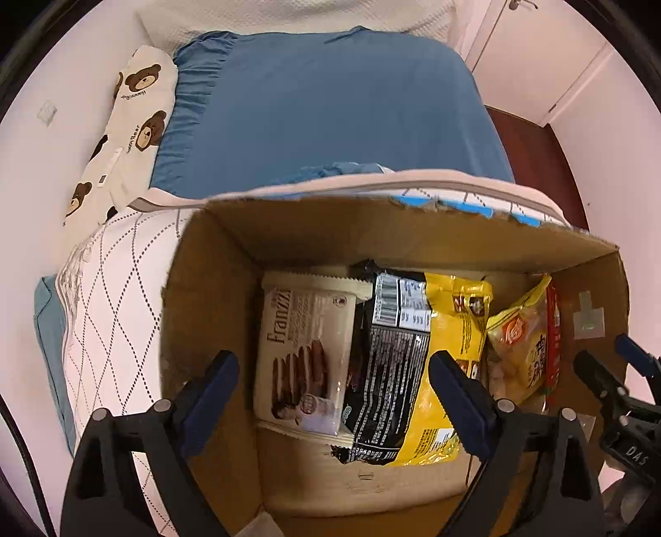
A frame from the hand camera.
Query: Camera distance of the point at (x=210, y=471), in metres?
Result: 0.099 m
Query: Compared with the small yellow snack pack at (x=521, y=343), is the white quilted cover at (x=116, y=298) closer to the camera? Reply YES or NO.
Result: NO
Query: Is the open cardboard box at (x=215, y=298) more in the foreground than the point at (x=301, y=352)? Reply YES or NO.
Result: YES
